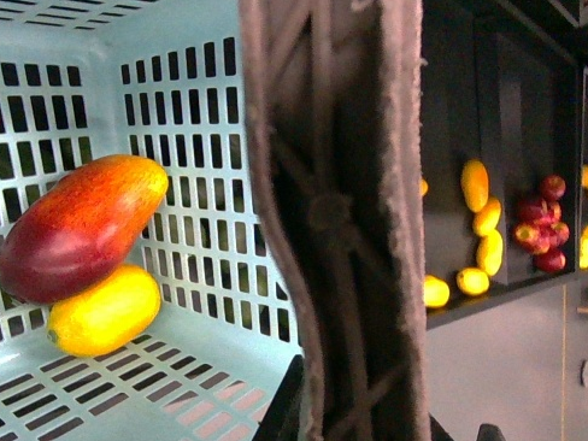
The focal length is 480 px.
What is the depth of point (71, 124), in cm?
30.8
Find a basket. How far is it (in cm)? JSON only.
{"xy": [42, 71], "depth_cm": 29.2}
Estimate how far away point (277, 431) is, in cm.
7.8
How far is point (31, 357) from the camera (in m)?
0.315
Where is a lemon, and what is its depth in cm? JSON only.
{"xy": [95, 321], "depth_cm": 30.4}
